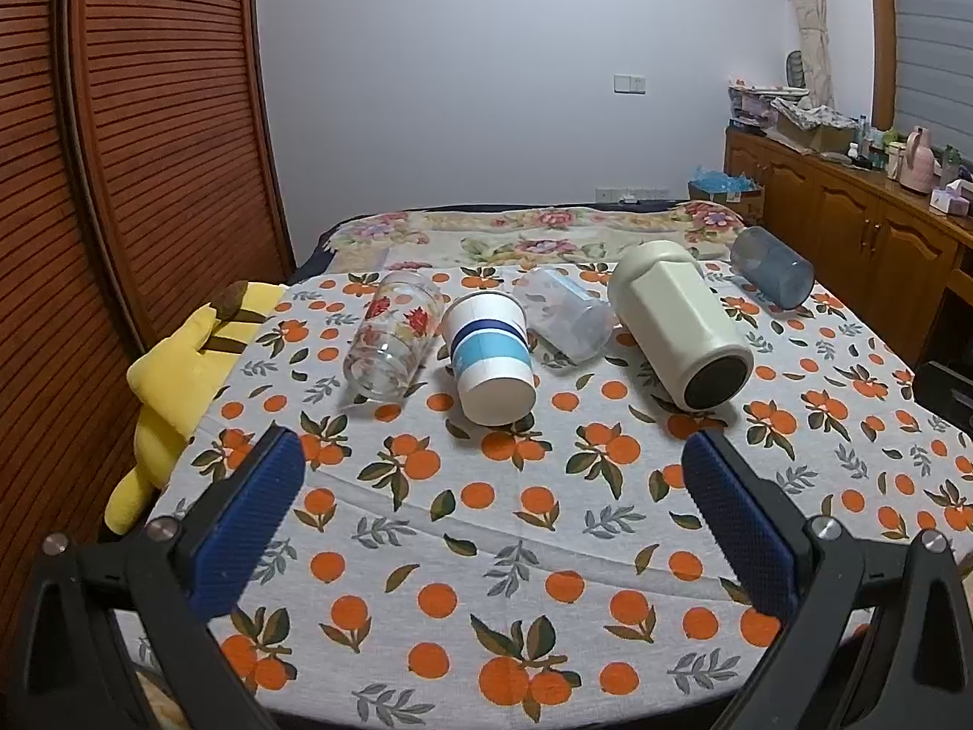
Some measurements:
Q: Okay, and how long is the white paper cup at (485, 332) in centimetres?
A: About 10.2 cm.
Q: I'm wondering whether the white paper cup at (485, 332) is less wide than 10 cm. Yes or no?
A: Yes.
Q: Hey, which is nearer the camera, the wooden sideboard at (880, 249) or the orange-print cloth?
A: The orange-print cloth.
